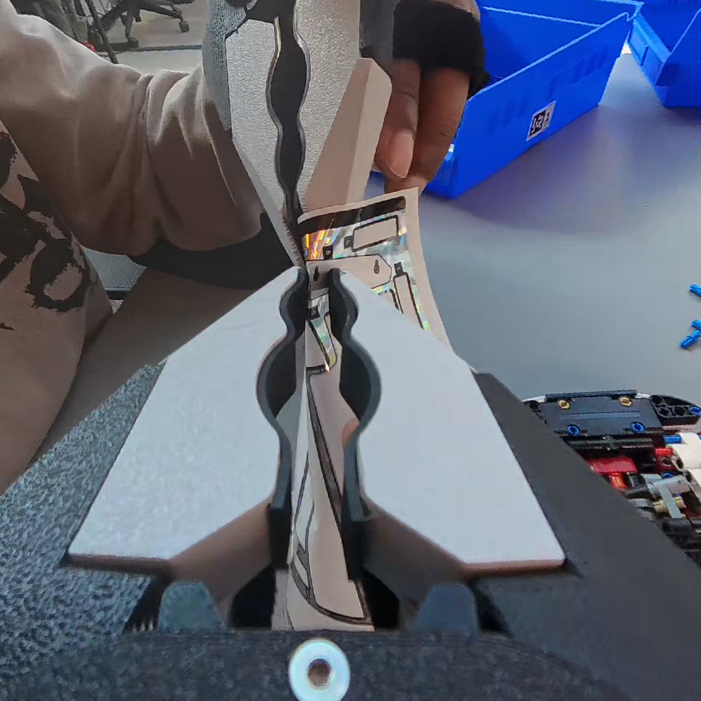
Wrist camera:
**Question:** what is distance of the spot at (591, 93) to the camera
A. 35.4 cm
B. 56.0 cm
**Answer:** B. 56.0 cm

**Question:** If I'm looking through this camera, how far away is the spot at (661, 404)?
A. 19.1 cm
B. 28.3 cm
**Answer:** B. 28.3 cm

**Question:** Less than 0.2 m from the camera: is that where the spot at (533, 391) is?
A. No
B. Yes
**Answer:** A. No

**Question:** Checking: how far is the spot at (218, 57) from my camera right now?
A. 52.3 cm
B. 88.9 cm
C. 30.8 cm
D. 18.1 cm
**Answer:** D. 18.1 cm

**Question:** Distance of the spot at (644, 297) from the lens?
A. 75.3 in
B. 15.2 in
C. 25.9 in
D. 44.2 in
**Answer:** B. 15.2 in

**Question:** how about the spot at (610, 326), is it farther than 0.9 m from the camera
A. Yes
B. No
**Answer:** B. No

